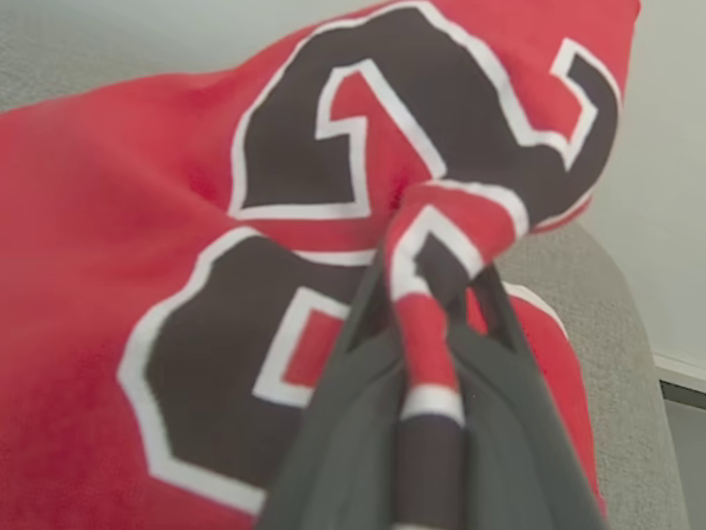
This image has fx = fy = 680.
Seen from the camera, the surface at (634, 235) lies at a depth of 21 in.
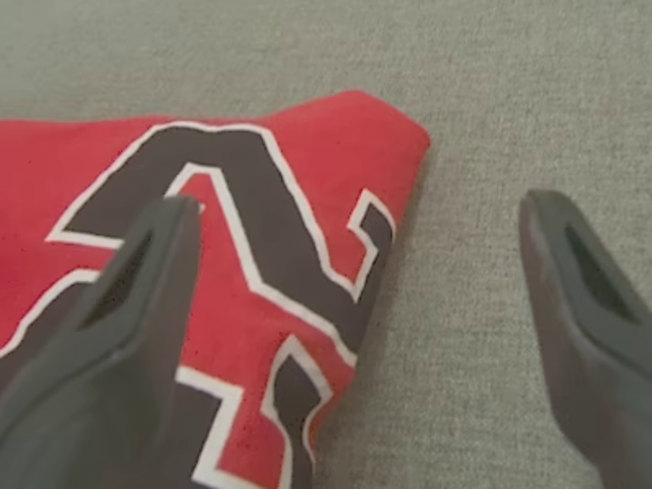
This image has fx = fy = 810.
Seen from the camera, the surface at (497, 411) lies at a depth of 6 in.
